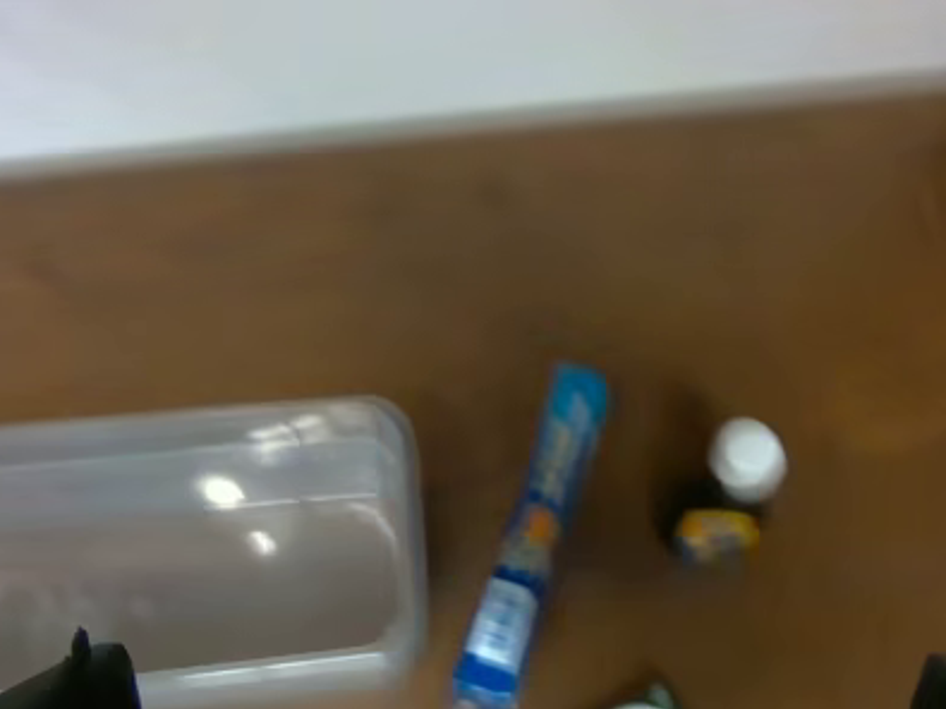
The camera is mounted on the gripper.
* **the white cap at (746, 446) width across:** 3.9 centimeters.
